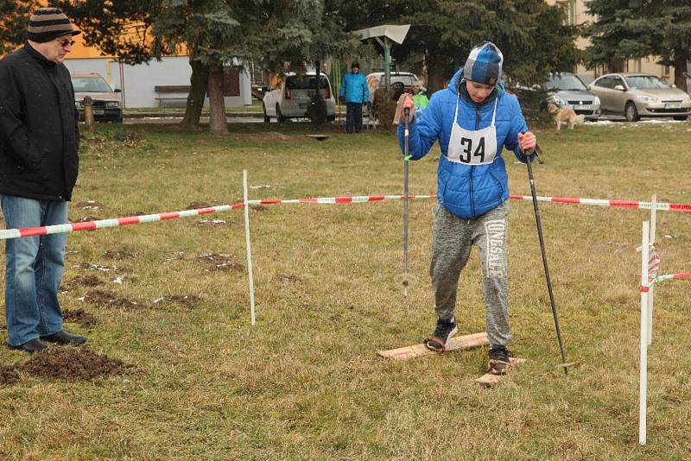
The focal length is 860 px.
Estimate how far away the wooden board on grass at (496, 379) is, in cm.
515.6
